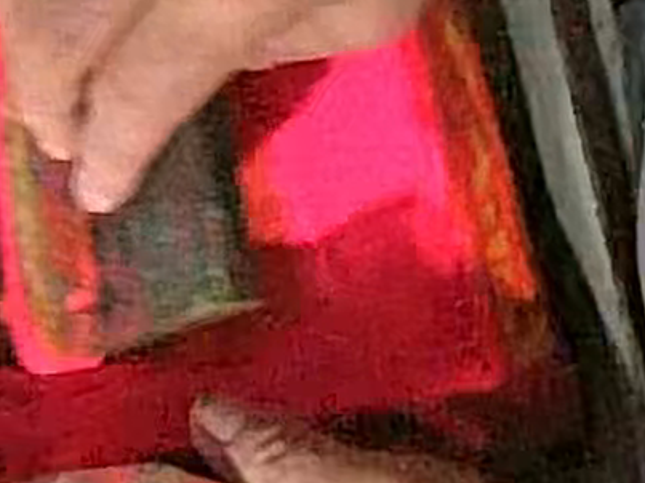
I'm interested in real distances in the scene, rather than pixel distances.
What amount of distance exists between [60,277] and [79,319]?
15mm

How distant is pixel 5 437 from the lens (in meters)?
0.386

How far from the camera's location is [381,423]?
1.260 ft

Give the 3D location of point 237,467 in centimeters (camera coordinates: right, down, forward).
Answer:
(-2.3, 6.2, 34.3)

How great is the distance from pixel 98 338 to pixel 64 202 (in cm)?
4.2

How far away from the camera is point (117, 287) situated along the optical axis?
34.6 centimetres

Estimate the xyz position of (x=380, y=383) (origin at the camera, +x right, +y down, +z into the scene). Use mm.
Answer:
(17, 43, 392)

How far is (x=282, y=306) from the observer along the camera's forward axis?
403 millimetres

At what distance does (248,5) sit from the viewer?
0.291 meters

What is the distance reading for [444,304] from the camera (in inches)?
15.71

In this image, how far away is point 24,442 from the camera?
1.270 ft

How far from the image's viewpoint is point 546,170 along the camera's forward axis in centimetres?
40.9

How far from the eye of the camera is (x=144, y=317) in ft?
1.114

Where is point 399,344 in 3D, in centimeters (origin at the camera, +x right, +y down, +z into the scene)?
(2.3, 3.2, 39.6)
